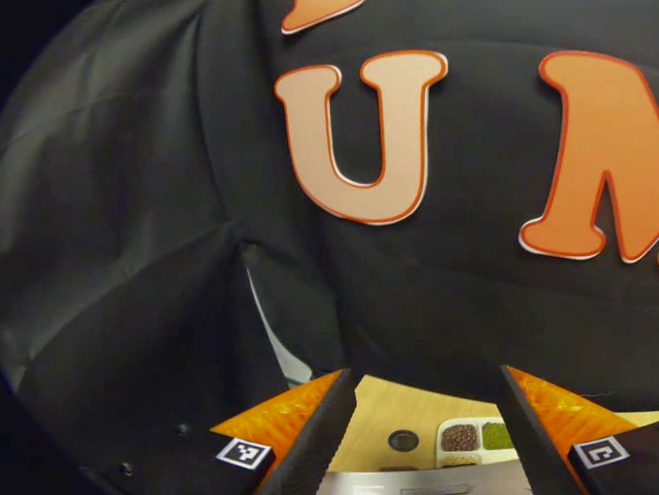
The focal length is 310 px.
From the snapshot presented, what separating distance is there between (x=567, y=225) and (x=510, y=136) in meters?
0.16

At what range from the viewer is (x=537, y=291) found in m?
0.38

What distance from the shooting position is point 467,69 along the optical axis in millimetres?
311

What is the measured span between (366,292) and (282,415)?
550 millimetres

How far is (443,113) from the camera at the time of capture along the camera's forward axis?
36.4 cm

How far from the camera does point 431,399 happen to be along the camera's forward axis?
53.1 centimetres

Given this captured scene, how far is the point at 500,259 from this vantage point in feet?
1.31

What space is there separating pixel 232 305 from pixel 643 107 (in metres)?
0.96

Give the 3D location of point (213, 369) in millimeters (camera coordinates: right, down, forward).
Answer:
(-345, 366, 740)

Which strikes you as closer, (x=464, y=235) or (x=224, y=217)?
(x=464, y=235)

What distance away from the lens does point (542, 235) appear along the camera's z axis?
0.33 m

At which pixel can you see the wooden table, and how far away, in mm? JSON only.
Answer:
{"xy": [384, 415], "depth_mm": 515}

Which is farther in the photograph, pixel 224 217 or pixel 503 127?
pixel 224 217

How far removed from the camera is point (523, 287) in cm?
38.9

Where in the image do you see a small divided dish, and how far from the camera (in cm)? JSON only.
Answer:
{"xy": [476, 439], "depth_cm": 40.5}

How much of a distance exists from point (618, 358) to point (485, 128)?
49.6 centimetres

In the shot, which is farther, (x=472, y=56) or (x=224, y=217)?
(x=224, y=217)

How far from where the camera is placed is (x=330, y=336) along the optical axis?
36.22 inches

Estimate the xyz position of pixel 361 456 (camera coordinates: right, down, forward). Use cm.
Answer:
(2.2, 42.3, 42.8)
